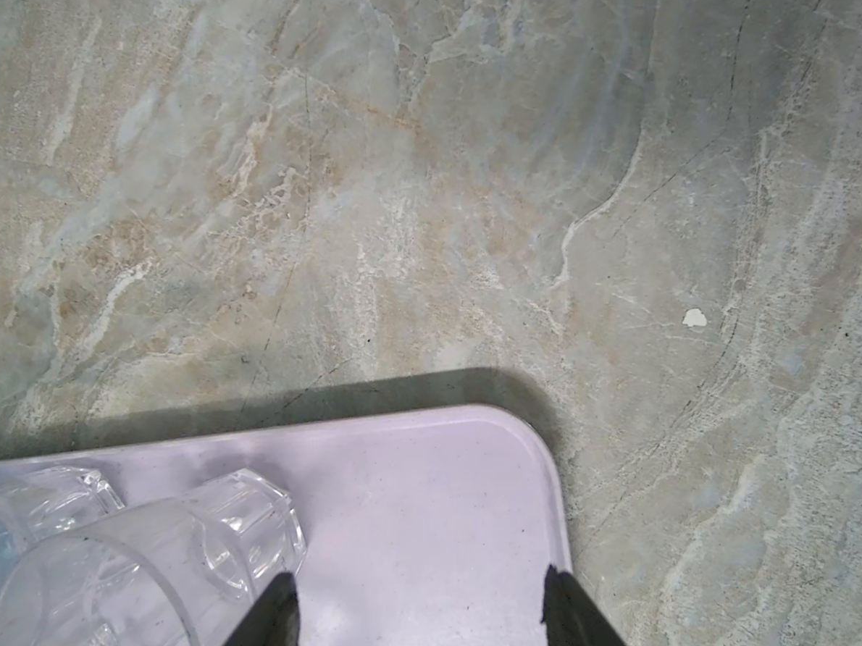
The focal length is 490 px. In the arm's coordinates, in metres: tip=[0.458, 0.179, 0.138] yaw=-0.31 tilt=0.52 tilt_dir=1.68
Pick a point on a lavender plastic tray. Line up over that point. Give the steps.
Lavender plastic tray: at (426, 495)
Spot straight below the gripper: (476, 442)
Offset right in the picture ≈ -0.024 m
Offset up in the picture ≈ -0.024 m
Picture right, in the arm's axes = (cos(yaw), sin(yaw)) = (cos(-0.31), sin(-0.31)) = (0.952, -0.305)
Picture up, in the arm's axes = (-sin(yaw), cos(yaw)) = (0.305, 0.952)
Move = offset right × picture right + offset up × picture up = -0.024 × (0.952, -0.305) + (-0.024) × (0.305, 0.952) = (-0.030, -0.016) m
Target = tip + move = (0.458, 0.179) + (-0.030, -0.016) = (0.428, 0.163) m
Length of the move = √((-0.030)² + (-0.016)²) = 0.034 m
Already lined up (within 0.02 m)? 0.034 ≥ 0.02, so no
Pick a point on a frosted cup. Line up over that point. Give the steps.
Frosted cup: at (194, 570)
Spot straight below the gripper: (476, 442)
Offset right in the picture ≈ -0.087 m
Offset up in the picture ≈ -0.028 m
Picture right, in the arm's axes = (cos(yaw), sin(yaw)) = (cos(-0.31), sin(-0.31)) = (0.952, -0.305)
Picture up, in the arm's axes = (-sin(yaw), cos(yaw)) = (0.305, 0.952)
Move = offset right × picture right + offset up × picture up = -0.087 × (0.952, -0.305) + (-0.028) × (0.305, 0.952) = (-0.091, 0.000) m
Target = tip + move = (0.458, 0.179) + (-0.091, 0.000) = (0.367, 0.179) m
Length of the move = √((-0.091)² + 0.000²) = 0.091 m
Already lined up (within 0.02 m)? 0.091 ≥ 0.02, so no
